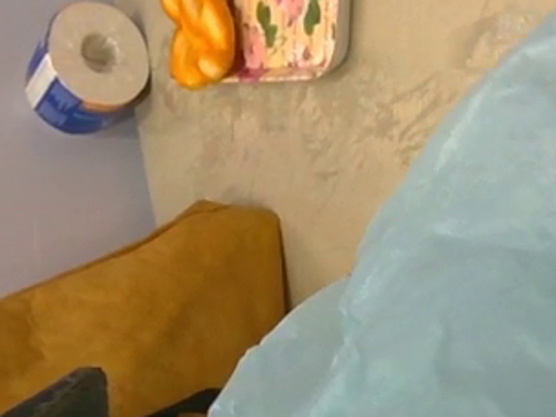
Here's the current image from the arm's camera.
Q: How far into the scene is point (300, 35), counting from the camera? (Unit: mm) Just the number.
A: 509
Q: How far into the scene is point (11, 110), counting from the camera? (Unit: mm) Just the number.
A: 776
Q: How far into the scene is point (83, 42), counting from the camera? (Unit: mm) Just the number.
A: 718
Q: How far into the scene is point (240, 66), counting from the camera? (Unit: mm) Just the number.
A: 582
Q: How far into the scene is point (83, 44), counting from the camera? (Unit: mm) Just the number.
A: 718
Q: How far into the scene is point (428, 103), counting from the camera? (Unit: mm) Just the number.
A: 411
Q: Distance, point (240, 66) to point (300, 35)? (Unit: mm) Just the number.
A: 86
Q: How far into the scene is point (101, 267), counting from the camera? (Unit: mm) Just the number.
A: 487
